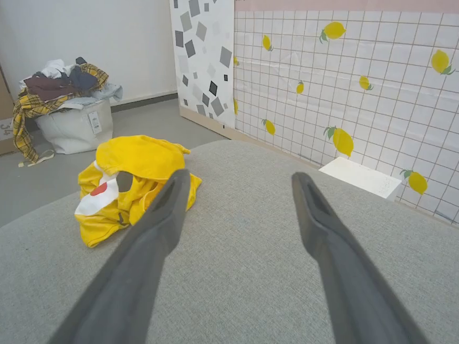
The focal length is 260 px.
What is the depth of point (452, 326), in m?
0.214
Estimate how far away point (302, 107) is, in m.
1.020
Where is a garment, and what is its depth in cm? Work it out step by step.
Position in the image: (122, 180)
Edges: (80, 228), (156, 139)
Apparent size = sqrt((156 - 80)^2 + (228 - 139)^2) = 117 px
Actual size: about 14.9 cm
Depth = focal length * actual size / apparent size = 260 * 14.9 / 117 = 33.1 cm
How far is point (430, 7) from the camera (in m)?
0.635
